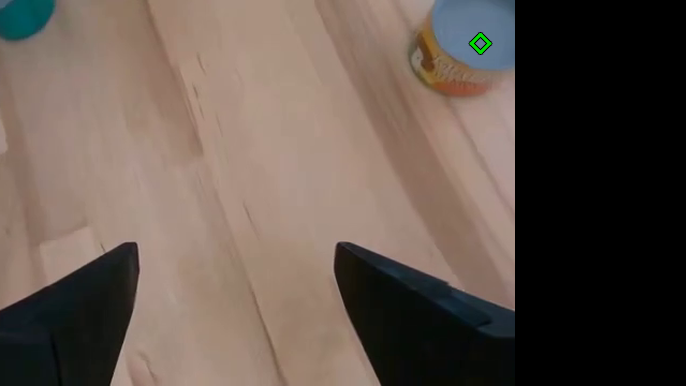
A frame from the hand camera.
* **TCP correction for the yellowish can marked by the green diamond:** 14.9 cm right / 6.9 cm up
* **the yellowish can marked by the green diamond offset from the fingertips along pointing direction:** 12.5 cm
